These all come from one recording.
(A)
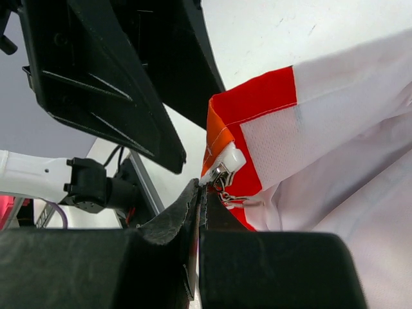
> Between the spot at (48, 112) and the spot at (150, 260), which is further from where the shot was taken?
the spot at (48, 112)
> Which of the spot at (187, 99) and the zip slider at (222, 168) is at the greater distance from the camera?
the spot at (187, 99)
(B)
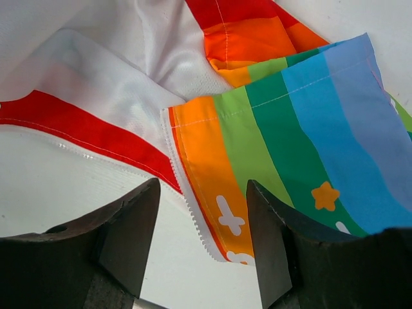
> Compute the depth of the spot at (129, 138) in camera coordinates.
22.7 cm
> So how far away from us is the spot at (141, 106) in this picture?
21.9 cm
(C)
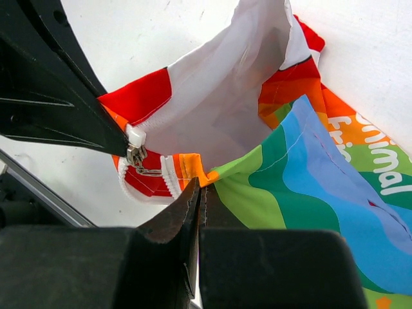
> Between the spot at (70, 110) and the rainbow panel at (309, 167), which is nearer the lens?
the spot at (70, 110)
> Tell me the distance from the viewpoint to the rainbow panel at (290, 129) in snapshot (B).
21.1 cm
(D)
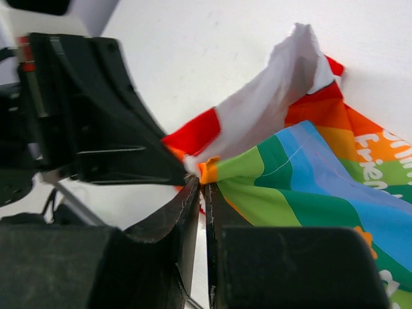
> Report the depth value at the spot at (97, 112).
15.8 cm
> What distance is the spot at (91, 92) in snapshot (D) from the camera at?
14.9 cm
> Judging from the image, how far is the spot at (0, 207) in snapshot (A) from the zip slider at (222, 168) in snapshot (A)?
132.4 cm
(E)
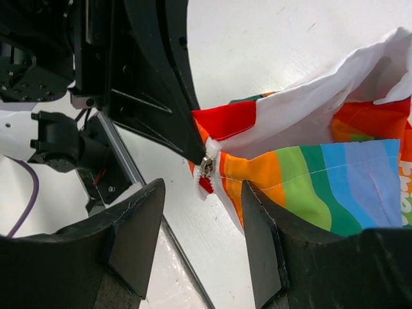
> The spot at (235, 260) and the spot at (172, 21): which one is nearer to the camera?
the spot at (172, 21)
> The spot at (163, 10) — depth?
15.1 cm
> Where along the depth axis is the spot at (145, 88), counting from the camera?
15.8 cm
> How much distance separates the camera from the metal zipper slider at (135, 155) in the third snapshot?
13.2 cm
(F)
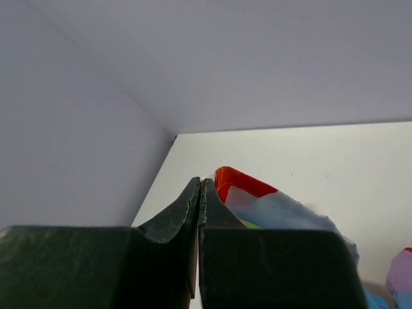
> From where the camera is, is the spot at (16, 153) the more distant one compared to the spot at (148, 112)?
nope
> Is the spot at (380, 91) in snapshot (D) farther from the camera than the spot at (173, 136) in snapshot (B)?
yep
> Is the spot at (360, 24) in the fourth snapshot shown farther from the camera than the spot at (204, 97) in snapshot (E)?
nope
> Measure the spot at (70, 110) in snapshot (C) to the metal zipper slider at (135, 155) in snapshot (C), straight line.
3.9 cm
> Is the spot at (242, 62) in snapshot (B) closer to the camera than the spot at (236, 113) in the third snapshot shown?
yep
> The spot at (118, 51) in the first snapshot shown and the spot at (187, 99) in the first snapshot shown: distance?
6.0 cm
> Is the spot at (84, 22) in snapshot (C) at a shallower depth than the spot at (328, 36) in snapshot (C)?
nope
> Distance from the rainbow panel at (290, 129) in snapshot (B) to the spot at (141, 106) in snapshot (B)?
12.7 cm
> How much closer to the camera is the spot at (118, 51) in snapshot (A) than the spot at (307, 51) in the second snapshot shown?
12.1 cm
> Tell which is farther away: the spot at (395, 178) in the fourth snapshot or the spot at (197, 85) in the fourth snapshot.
the spot at (197, 85) in the fourth snapshot
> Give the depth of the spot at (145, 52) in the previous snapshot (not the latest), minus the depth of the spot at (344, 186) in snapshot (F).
-37.4 cm
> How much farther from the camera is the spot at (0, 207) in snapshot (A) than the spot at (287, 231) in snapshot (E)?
99.4 cm
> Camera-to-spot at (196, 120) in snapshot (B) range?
20.8 cm
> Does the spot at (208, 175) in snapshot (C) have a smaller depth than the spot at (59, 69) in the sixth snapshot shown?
yep
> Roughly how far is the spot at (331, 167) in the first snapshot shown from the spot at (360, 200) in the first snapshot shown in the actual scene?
3.9 cm
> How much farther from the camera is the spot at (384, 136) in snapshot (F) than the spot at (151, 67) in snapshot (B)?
30.5 cm
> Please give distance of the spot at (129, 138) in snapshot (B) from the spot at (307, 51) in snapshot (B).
17.3 cm
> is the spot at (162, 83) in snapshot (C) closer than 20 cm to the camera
yep
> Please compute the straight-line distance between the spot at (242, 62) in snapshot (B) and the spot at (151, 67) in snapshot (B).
8.0 cm
